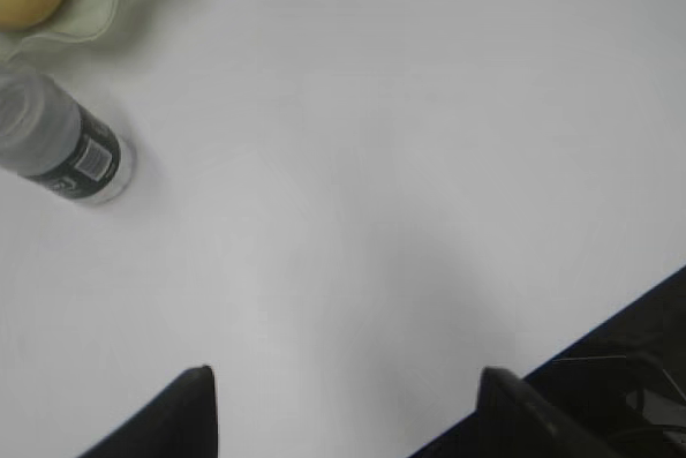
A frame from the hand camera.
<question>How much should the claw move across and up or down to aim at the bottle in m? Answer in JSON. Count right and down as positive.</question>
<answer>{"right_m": -0.168, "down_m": -0.032}</answer>
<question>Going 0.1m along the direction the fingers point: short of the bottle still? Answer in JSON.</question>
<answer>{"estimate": true}</answer>
